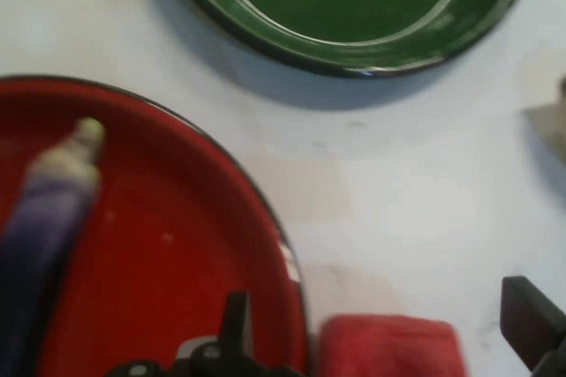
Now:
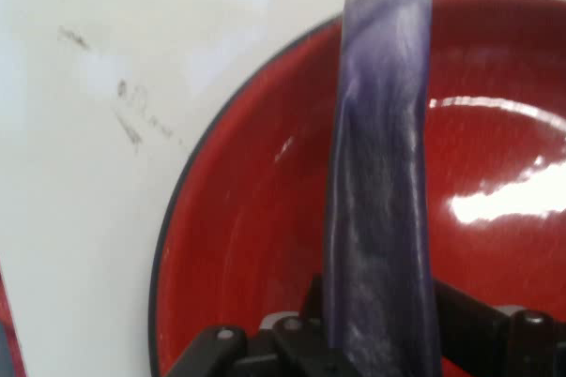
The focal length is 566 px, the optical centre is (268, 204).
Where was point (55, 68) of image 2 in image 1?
out of view
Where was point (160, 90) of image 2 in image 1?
out of view
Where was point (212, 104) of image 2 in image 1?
out of view
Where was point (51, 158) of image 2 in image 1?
out of view
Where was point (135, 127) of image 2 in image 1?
out of view
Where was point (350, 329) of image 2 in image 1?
out of view
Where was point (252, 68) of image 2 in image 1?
out of view
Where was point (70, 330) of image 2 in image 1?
out of view
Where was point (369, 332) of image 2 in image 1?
out of view
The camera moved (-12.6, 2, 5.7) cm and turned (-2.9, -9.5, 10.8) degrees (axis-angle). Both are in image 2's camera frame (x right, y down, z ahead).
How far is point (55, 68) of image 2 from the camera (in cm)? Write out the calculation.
In image 1: out of view, so can't triangulate
Estimated depth ≈ 26.4 cm
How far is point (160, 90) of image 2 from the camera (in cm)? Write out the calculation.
In image 1: out of view, so can't triangulate
Estimated depth ≈ 25.8 cm
